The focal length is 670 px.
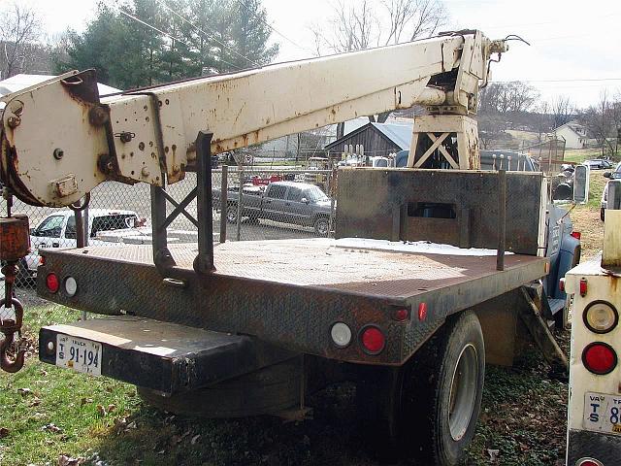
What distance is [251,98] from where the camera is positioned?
3.76 m

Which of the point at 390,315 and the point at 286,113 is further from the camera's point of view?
the point at 286,113

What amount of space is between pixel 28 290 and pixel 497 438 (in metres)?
7.67

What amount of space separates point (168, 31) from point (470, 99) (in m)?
34.2

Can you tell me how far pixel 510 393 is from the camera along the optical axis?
5645 mm

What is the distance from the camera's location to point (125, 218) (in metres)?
11.6

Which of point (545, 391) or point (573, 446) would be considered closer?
point (573, 446)

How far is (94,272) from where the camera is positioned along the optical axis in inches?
169

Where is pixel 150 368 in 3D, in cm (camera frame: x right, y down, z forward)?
(-76, 65, 318)

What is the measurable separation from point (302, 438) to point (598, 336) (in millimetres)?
2249

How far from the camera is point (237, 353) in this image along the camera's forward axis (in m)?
3.52

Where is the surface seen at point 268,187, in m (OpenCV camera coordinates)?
(-1.17, -1.25, 18.48)

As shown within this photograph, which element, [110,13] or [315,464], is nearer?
[315,464]

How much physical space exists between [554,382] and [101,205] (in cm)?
1610

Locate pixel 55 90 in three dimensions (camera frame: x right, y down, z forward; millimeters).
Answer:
(-1089, -608, 2848)

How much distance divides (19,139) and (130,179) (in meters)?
0.57

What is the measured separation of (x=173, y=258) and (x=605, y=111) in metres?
72.1

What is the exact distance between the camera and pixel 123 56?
118 ft

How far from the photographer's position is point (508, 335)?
5.54 meters

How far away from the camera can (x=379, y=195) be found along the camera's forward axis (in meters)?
6.45

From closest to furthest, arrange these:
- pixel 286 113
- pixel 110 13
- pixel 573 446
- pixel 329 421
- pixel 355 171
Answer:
pixel 573 446
pixel 286 113
pixel 329 421
pixel 355 171
pixel 110 13

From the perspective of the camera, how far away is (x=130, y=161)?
10.4ft

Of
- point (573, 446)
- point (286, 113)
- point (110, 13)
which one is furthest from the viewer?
point (110, 13)
